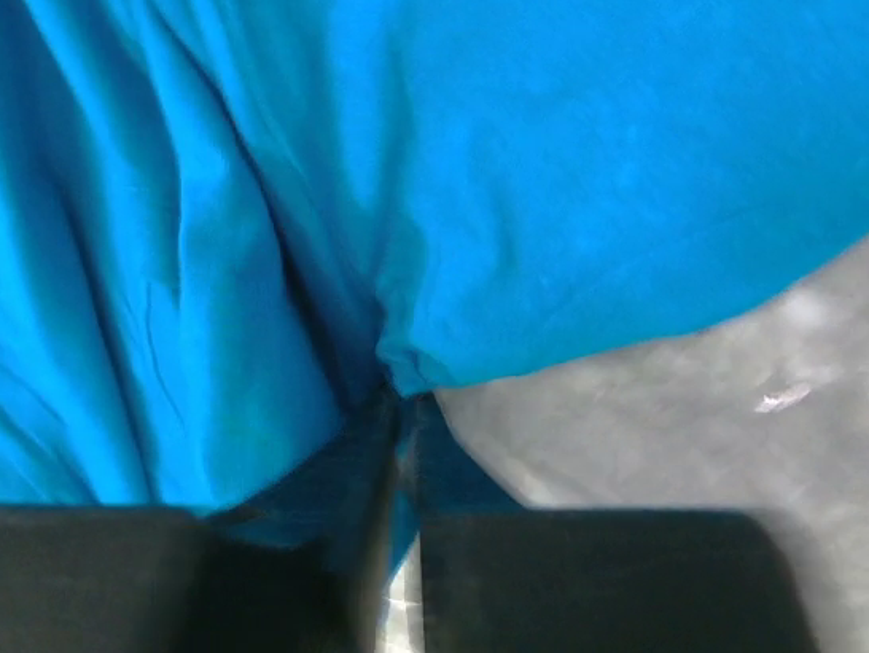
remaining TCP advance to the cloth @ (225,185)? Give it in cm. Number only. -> 4.0
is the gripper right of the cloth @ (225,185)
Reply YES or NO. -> YES
